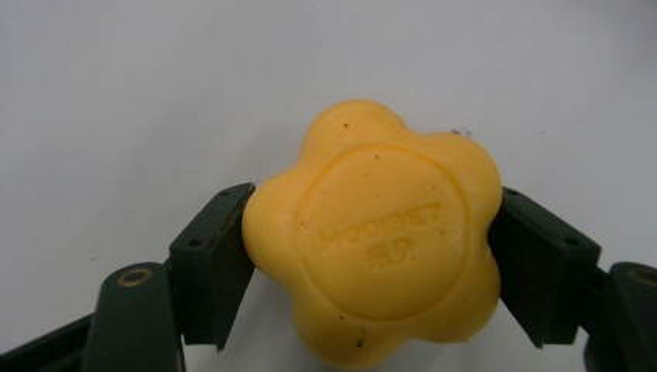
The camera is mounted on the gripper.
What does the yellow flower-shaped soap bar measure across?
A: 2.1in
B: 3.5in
A
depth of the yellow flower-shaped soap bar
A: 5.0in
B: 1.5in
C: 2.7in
C
